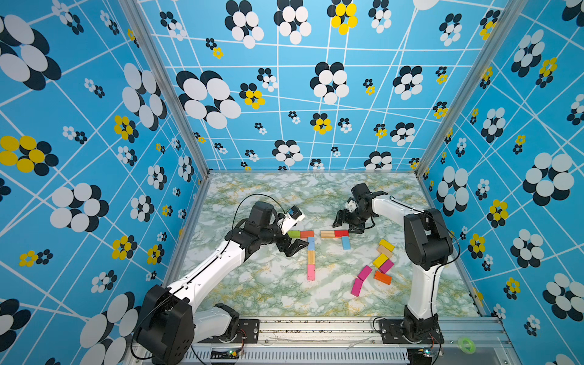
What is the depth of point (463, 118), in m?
0.938
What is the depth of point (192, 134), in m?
1.078
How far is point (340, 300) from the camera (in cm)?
81.6
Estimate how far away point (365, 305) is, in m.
0.804
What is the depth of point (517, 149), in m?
0.710
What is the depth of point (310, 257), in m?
0.907
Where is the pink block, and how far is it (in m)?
(311, 268), 0.885 m
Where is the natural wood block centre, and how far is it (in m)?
(325, 234), 0.981 m
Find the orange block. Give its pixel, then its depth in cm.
(387, 279), 86.3 cm
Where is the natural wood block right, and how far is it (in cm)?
(386, 252), 91.9 cm
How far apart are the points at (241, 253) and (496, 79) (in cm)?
101.9
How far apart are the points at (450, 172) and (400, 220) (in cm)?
59.8
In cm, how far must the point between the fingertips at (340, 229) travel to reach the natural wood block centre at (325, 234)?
6.9
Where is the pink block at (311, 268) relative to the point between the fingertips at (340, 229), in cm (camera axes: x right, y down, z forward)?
-13.4, 13.9, -9.8
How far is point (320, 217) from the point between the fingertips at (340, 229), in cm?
11.0
